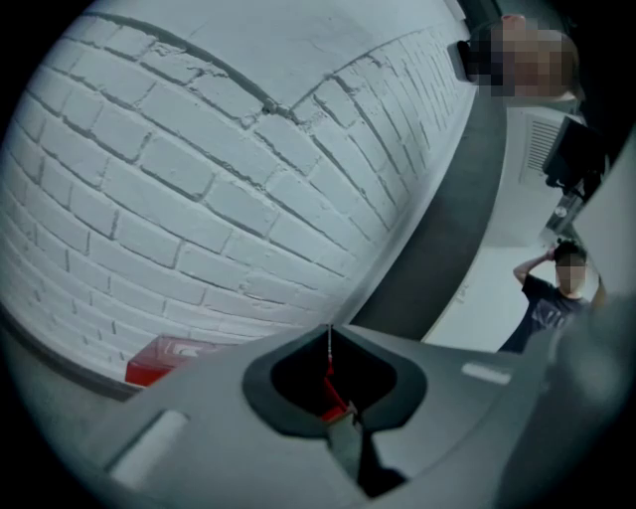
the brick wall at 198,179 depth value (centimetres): 16.7
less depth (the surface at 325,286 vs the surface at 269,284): surface at 269,284
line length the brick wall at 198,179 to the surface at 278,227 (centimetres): 15.0
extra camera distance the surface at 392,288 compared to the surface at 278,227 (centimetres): 15.9
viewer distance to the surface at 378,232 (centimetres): 40.4
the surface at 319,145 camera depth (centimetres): 23.1
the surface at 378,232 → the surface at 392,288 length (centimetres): 17.6
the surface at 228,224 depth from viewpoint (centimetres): 21.6
